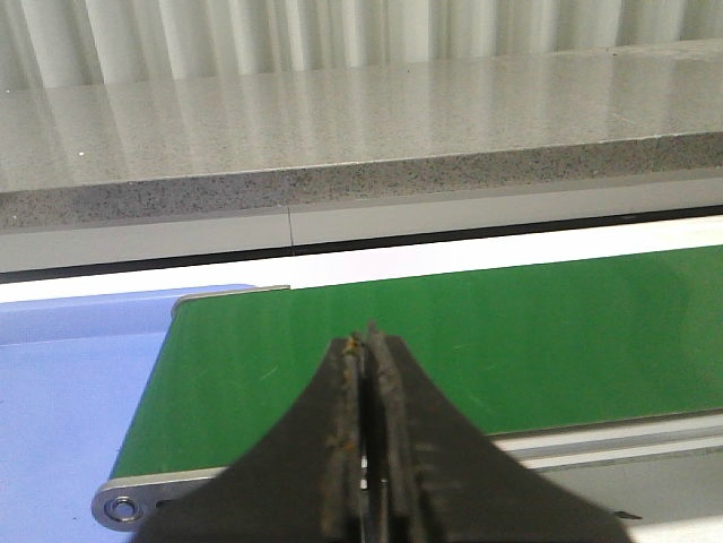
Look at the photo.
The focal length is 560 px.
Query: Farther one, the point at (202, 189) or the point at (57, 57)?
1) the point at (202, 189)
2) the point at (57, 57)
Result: 2) the point at (57, 57)
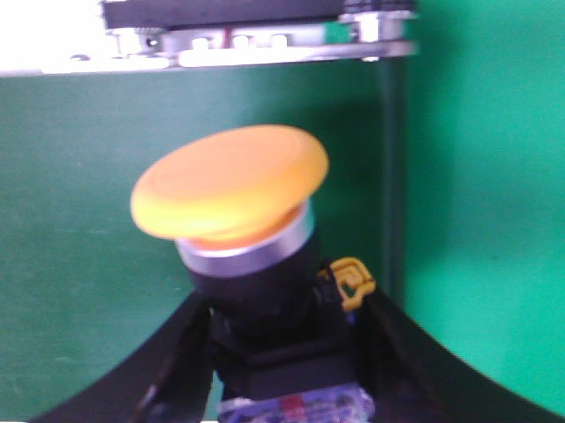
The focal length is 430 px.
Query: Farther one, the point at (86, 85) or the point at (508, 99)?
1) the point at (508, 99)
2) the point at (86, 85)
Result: 1) the point at (508, 99)
